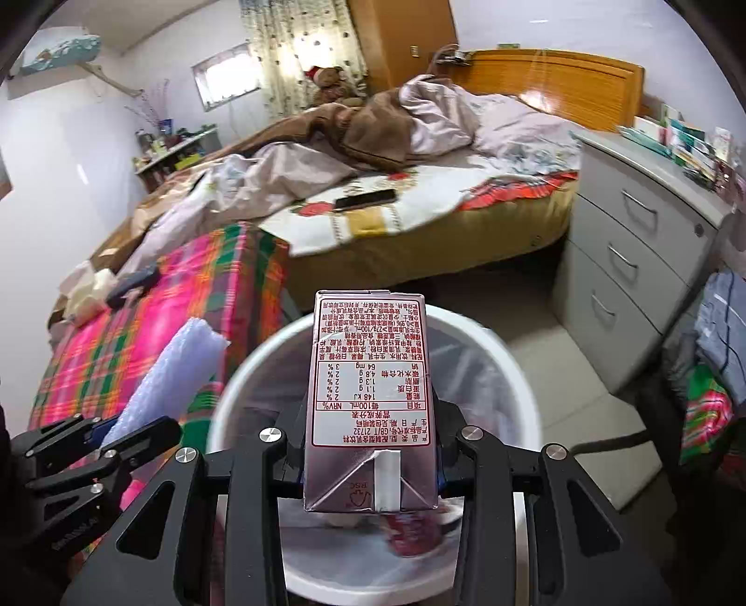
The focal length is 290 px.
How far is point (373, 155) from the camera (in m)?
0.769
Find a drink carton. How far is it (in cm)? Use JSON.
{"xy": [371, 387], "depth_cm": 7.7}
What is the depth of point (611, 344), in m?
0.530
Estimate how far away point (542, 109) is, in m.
0.787
